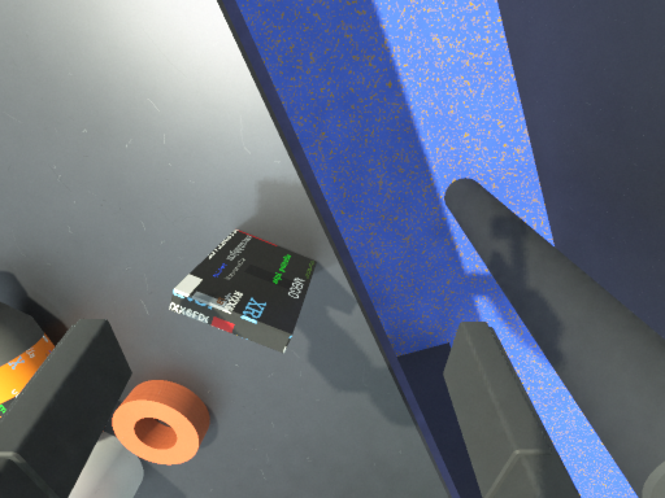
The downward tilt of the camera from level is 66°.
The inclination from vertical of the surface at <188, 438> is 90°.
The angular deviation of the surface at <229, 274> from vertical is 0°.
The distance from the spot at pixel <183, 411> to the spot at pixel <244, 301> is 15 cm.
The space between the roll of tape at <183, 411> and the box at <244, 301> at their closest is 12 cm.
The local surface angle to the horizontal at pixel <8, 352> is 69°.
